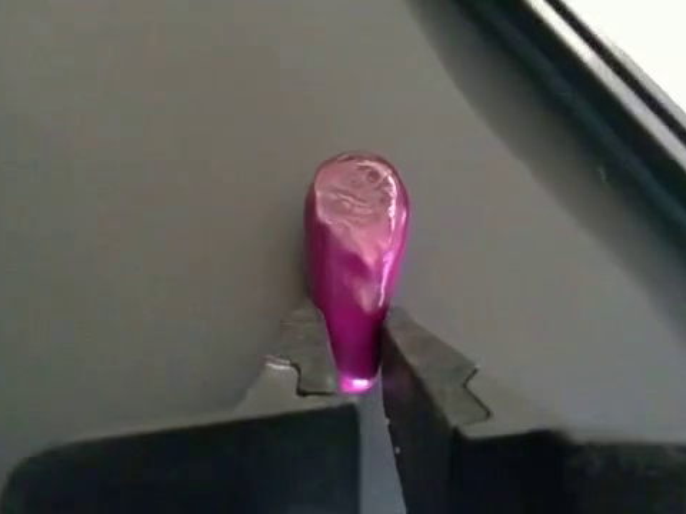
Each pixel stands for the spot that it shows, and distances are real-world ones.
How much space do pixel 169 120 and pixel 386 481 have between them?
0.115m

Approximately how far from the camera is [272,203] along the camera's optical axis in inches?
5.20

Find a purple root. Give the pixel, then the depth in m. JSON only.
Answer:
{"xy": [356, 264], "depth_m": 0.103}

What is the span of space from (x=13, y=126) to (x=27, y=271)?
0.045m

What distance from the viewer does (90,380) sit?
105 mm

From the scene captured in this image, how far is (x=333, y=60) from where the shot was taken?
0.517 ft

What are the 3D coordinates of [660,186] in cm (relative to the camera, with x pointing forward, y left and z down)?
(15.4, -10.3, -2.3)

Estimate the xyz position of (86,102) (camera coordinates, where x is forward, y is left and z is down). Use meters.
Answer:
(0.133, 0.076, -0.046)

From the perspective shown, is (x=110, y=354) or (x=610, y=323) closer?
(x=110, y=354)

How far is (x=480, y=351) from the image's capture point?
0.127 m

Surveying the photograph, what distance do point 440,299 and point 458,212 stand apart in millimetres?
29

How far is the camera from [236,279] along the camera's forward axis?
0.399ft

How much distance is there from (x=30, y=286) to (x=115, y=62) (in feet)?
0.243

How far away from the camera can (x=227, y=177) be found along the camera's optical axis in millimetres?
132

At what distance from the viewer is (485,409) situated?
66 mm

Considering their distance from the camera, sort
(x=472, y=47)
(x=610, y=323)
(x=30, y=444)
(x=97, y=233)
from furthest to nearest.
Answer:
(x=472, y=47), (x=610, y=323), (x=97, y=233), (x=30, y=444)

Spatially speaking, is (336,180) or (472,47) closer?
(336,180)

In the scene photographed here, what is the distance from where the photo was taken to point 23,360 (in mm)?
104
